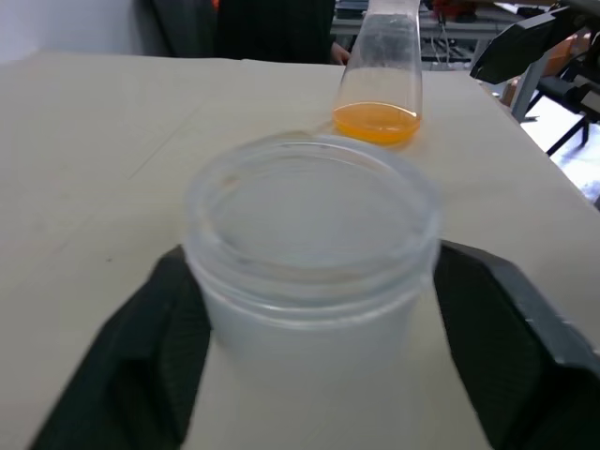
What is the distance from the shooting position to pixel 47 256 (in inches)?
9.54

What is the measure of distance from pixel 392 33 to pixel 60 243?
32.3 cm

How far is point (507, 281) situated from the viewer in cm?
6.9

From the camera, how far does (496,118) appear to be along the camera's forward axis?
0.48 metres

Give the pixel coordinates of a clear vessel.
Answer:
[380, 65]

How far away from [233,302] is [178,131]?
37.3cm

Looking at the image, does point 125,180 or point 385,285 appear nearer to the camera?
point 385,285

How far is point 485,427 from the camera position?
0.228 ft

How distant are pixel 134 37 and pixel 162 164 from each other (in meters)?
0.65

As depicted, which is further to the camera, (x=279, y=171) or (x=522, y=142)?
(x=522, y=142)

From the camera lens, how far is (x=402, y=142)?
38.4 centimetres

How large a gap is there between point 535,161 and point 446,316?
1.202 ft

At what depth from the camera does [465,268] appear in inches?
3.07

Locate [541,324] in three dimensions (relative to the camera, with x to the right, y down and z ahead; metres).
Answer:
(0.040, 0.016, 0.060)

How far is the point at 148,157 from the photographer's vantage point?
1.183ft

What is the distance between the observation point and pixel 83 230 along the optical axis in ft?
0.87

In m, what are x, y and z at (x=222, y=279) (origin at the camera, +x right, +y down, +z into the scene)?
(-0.015, 0.011, 0.074)
